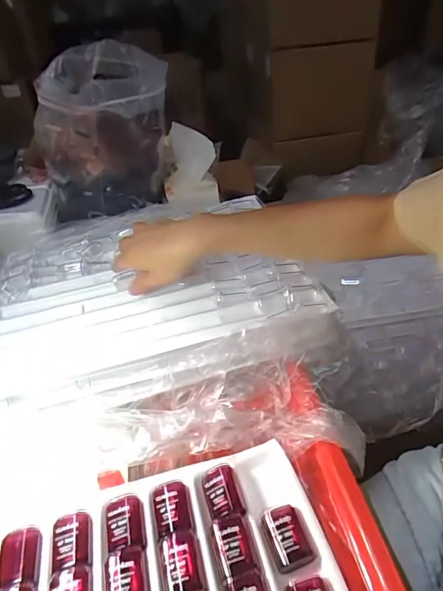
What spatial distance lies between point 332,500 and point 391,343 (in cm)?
38.4

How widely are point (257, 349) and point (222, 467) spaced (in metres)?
0.126

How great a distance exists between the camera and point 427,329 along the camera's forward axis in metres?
0.682

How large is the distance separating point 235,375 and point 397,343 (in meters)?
0.366

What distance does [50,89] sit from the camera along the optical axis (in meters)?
0.552

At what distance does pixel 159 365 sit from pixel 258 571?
20.5 cm

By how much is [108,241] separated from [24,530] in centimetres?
37.8

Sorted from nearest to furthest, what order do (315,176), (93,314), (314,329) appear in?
(314,329), (93,314), (315,176)

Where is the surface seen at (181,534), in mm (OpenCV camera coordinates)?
(-32, 194, 333)

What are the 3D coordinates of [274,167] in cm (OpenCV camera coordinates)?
(21.0, -50.4, 161.1)

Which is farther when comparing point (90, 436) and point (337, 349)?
point (337, 349)

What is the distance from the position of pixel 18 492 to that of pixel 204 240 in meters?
0.287

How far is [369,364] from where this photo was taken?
0.665 meters

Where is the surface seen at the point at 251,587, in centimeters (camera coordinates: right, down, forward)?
(2.2, 21.2, 29.8)

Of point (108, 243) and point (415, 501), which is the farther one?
point (108, 243)

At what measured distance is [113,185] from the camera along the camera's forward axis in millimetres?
646

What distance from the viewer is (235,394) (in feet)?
1.457

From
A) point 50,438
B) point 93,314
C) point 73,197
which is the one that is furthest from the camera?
point 73,197

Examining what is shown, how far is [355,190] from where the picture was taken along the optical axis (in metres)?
0.876

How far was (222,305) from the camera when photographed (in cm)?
46.9

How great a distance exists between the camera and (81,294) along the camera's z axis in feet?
1.722

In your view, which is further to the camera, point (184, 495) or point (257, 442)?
point (257, 442)

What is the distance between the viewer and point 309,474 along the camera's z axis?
384mm
